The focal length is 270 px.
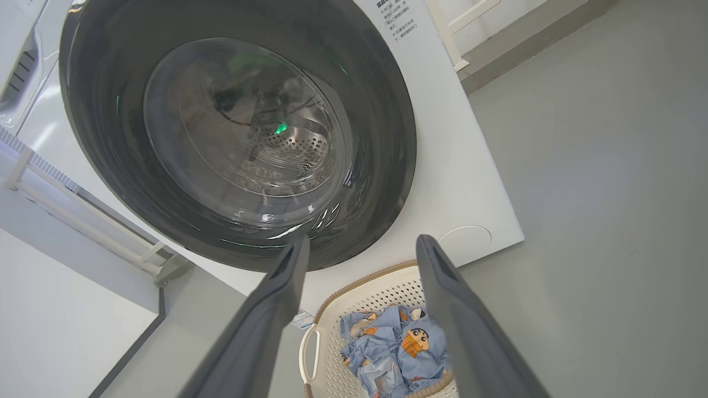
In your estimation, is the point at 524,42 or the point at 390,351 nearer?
the point at 390,351

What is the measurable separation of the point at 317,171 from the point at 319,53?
19.4 centimetres

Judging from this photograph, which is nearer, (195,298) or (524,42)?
(524,42)

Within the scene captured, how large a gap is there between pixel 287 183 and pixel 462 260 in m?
0.362

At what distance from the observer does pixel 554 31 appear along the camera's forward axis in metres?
0.922

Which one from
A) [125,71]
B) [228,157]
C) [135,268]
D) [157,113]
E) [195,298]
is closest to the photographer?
[125,71]

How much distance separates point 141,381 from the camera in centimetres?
109.3

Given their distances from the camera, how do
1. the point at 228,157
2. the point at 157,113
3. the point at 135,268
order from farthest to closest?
the point at 135,268 → the point at 228,157 → the point at 157,113

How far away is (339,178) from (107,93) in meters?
0.313

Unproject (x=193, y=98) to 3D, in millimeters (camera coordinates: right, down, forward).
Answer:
(-219, -136, 379)

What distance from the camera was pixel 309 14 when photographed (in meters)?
0.272

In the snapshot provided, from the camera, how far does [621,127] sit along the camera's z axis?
22.00 inches

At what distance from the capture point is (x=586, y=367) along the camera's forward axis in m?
0.349

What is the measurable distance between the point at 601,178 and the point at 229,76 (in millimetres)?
671

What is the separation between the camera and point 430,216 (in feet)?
1.524

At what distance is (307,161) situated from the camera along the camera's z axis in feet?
1.488

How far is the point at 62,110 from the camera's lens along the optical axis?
1.196 feet

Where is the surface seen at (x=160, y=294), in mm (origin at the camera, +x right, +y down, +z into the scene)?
(-1078, 556, 1526)

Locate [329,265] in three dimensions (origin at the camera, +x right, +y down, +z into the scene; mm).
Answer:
(-39, 124, 492)

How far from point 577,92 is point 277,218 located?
82.4 centimetres

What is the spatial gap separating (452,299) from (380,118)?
28.3 centimetres

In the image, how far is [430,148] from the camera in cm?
38.7

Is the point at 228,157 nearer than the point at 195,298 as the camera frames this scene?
Yes
